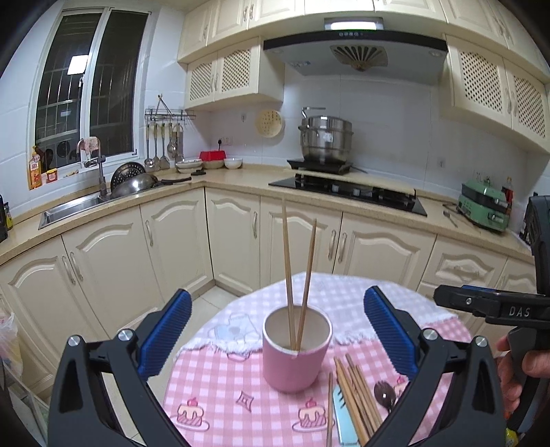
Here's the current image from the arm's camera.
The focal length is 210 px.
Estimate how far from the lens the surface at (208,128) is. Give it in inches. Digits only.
67.2
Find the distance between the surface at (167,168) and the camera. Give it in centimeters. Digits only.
146.8
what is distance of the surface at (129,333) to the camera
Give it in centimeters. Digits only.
6.3
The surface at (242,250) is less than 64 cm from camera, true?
No
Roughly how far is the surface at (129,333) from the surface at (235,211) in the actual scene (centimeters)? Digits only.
108.2
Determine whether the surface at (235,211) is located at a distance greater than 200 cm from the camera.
No
